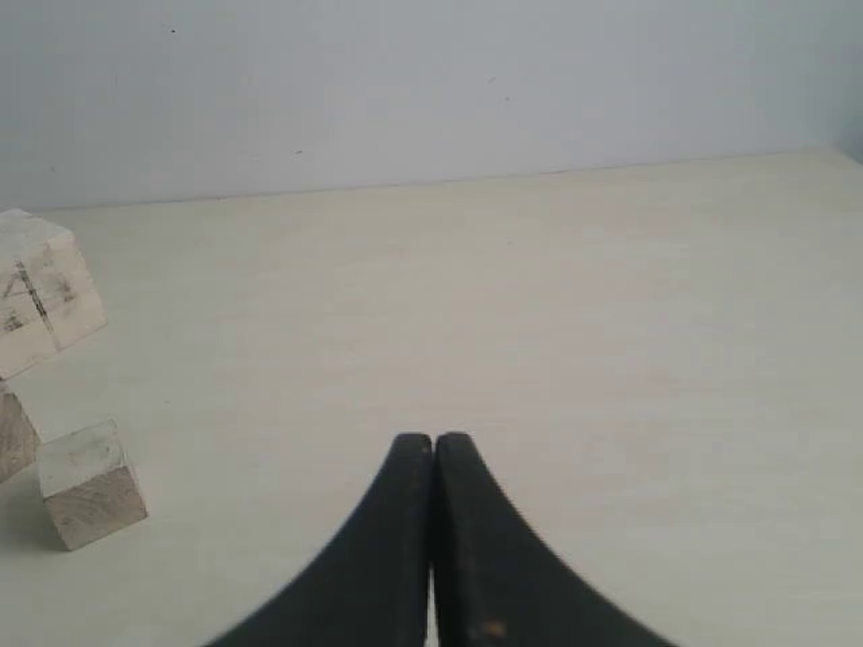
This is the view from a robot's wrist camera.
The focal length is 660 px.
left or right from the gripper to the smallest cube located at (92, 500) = left
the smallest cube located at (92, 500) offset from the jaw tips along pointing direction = 17.0 centimeters
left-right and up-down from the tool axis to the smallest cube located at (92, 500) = 16.0 centimeters to the left, 13.3 centimeters down
